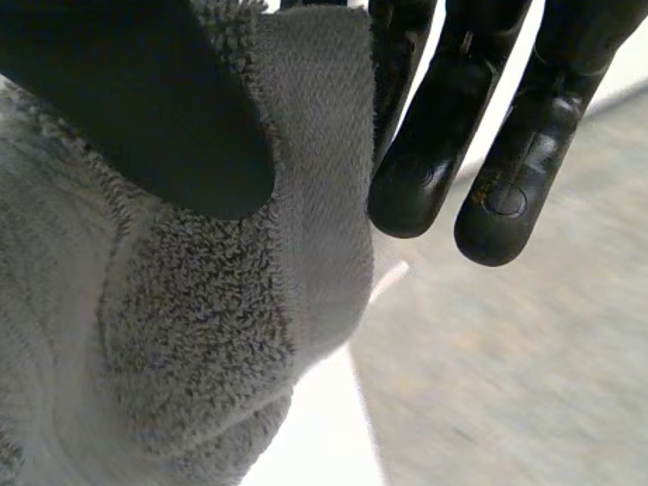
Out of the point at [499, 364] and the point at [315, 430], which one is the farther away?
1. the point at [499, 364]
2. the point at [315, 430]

1

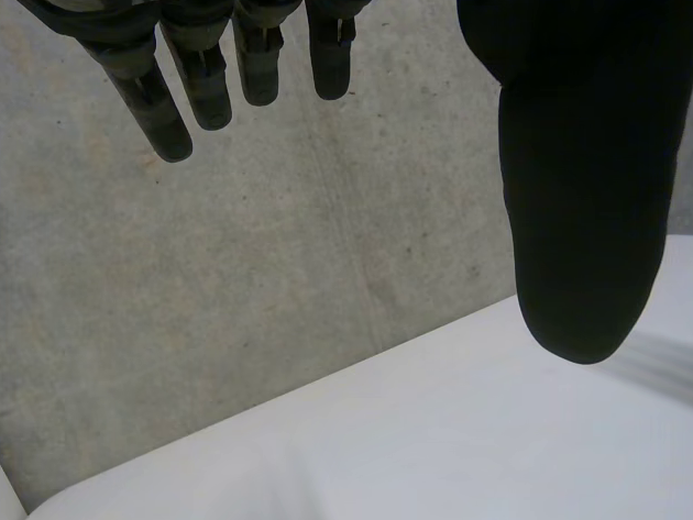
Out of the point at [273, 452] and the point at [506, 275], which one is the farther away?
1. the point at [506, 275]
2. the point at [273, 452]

1

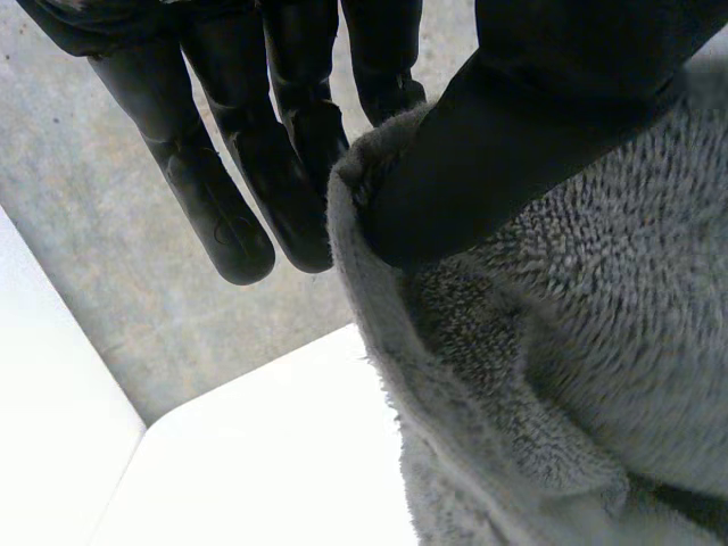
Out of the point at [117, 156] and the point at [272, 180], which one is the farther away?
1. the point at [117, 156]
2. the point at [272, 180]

1

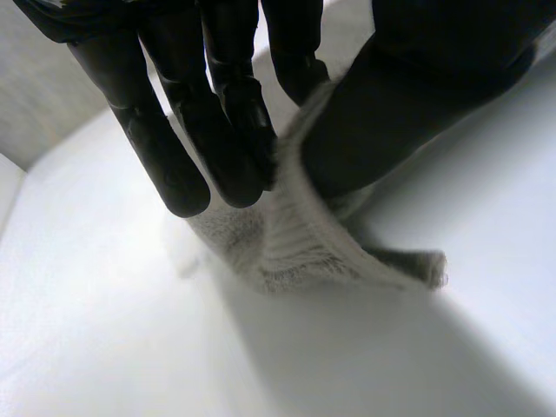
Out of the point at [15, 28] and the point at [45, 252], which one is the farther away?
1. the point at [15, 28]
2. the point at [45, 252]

1

